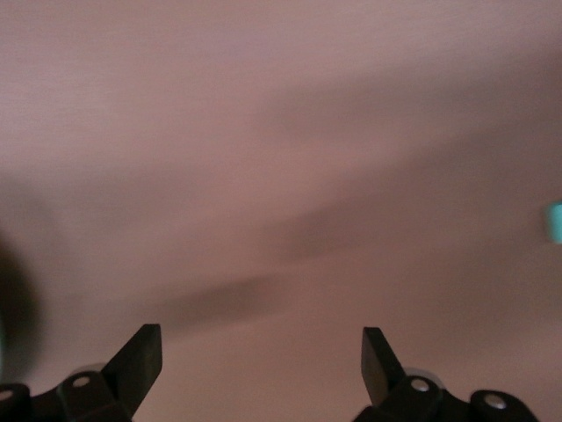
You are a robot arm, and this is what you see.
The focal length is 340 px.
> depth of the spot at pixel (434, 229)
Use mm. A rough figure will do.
250 millimeters
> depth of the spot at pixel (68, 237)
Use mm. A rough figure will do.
221 millimeters
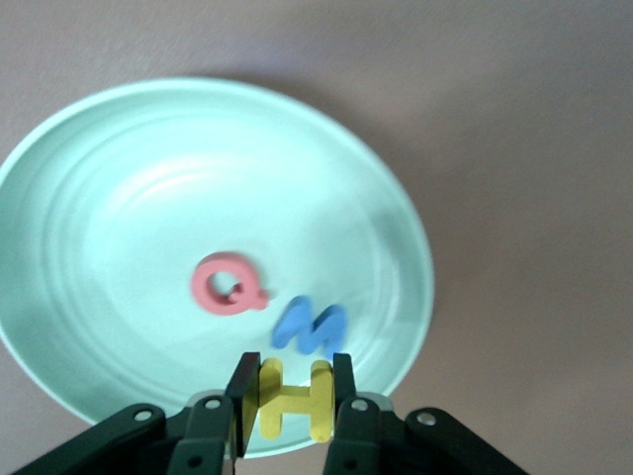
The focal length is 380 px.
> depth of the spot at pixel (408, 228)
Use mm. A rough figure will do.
162 millimeters
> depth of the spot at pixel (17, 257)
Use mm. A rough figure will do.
173 millimeters
